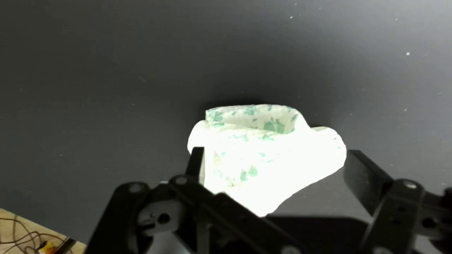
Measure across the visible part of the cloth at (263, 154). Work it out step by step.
Real span ≈ 14.9 cm
Endpoints: (198, 122), (315, 181)
Span in the image = √((315 - 198)² + (181 - 122)²) = 131 px
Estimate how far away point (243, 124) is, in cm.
28.4
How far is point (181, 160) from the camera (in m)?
0.369
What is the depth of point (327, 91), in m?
0.290
